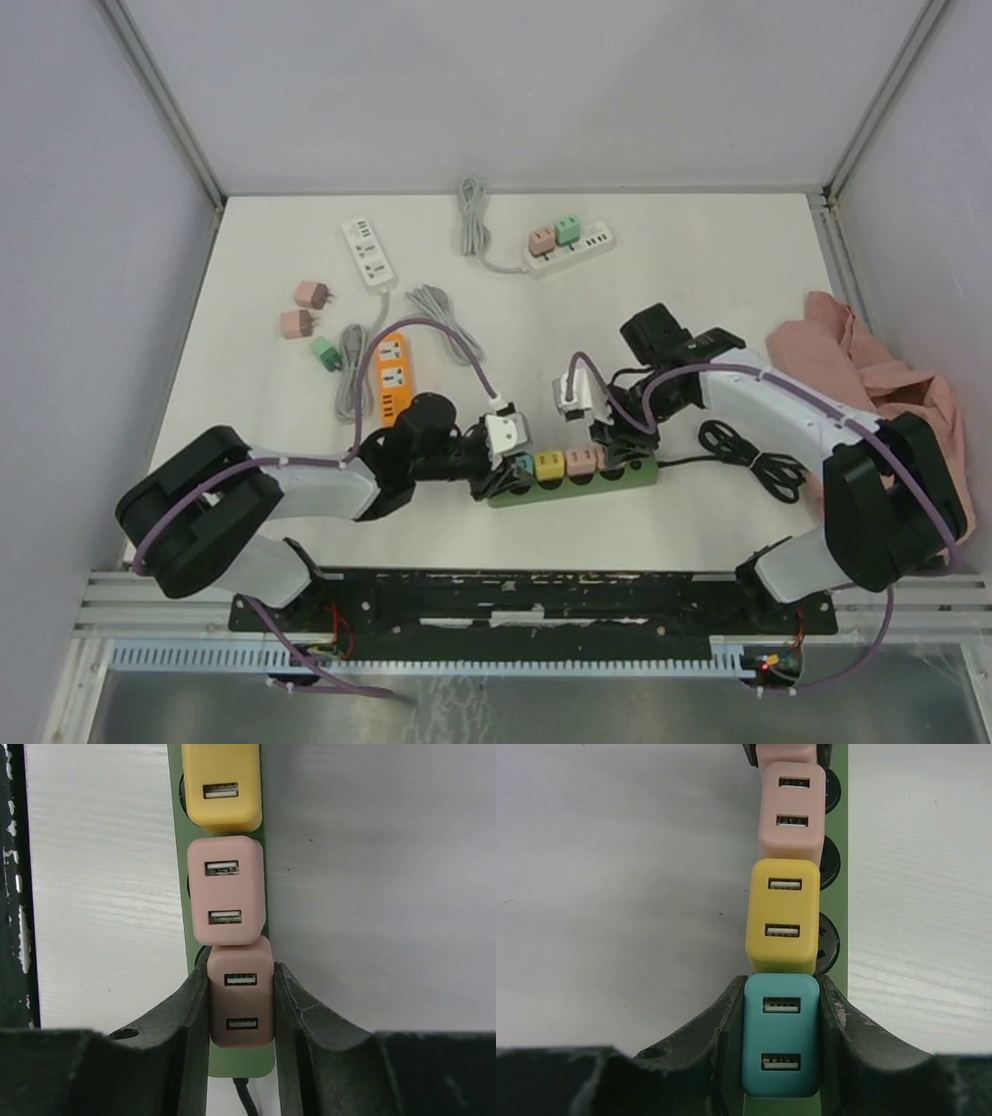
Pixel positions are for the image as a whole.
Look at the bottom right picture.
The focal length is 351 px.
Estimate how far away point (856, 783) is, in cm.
23.8
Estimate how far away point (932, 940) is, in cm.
20.5
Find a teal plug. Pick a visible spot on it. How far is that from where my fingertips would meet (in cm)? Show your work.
Where the fingertips would meet: pixel (783, 982), depth ≈ 14.9 cm
Teal plug: pixel (781, 1035), depth ≈ 11.1 cm
Forward = object depth − fingertip depth = 11.1 − 14.9 = -3.8 cm
Right of the fingertips ≈ 0.0 cm
Down from the fingertips ≈ 1.2 cm
Straight-line distance = √(forward² + right² + down²) = √((-3.8)² + 0.0² + 1.2²) = 4.0 cm
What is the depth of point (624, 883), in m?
0.211
